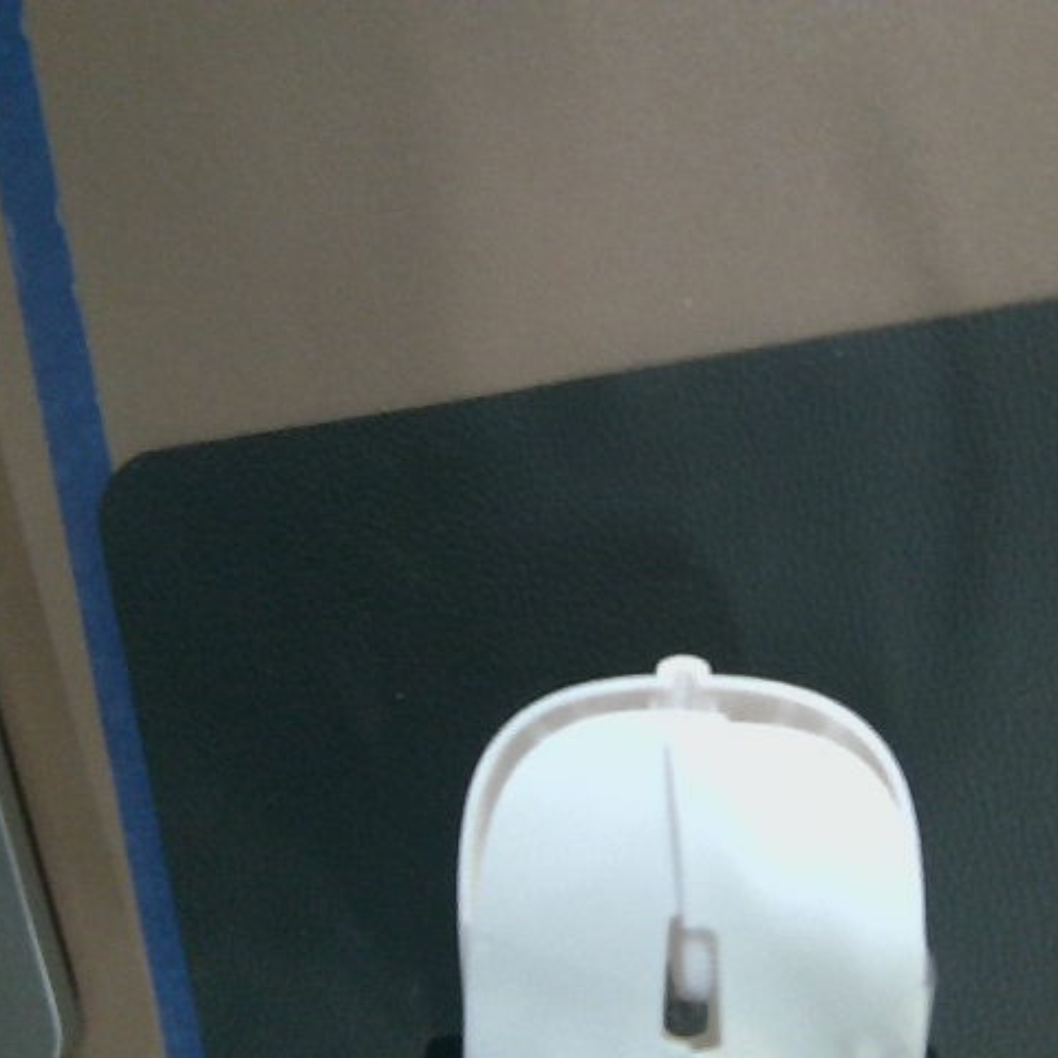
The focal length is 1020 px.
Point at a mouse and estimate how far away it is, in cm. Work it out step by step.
Position in the image: (688, 849)
Endpoints: (459, 856), (920, 856)
Apparent size = 920 - 459 = 461 px
Real size ≈ 6.8 cm
Depth = focal length × real size / apparent size = 1020 × 6.8 / 461 = 15.0 cm
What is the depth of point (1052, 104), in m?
0.15
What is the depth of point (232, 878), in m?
0.17
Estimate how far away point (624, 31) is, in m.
0.16
